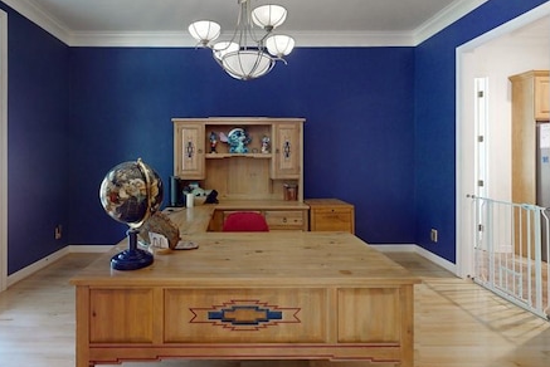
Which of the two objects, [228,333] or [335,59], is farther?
[335,59]

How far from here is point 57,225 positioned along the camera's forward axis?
171 inches

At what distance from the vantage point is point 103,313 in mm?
1598

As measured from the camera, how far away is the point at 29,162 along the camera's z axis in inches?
147

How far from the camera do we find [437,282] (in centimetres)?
385

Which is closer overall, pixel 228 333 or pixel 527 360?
pixel 228 333

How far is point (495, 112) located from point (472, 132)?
4.70 ft

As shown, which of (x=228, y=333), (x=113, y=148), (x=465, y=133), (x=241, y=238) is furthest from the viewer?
(x=113, y=148)

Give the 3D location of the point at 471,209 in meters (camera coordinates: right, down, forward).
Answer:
(1.98, 0.25, 3.98)

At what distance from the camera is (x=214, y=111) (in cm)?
468

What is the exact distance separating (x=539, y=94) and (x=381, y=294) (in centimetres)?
438

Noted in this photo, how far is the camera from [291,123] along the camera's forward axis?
4493 mm

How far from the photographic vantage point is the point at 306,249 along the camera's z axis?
2.08 m

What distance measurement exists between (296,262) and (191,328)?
22.1 inches

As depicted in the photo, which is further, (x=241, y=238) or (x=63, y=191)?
(x=63, y=191)

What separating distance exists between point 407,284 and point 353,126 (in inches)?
134

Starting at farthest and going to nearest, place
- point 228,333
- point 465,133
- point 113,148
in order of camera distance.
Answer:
point 113,148
point 465,133
point 228,333

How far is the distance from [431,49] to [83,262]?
15.7 feet

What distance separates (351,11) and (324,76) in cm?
93

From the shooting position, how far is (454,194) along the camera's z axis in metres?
4.03

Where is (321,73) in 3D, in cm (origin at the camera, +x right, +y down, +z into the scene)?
(59, -142, 476)

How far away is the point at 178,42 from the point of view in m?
4.53

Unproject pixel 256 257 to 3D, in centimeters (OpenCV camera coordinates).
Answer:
(-10, 36, 191)
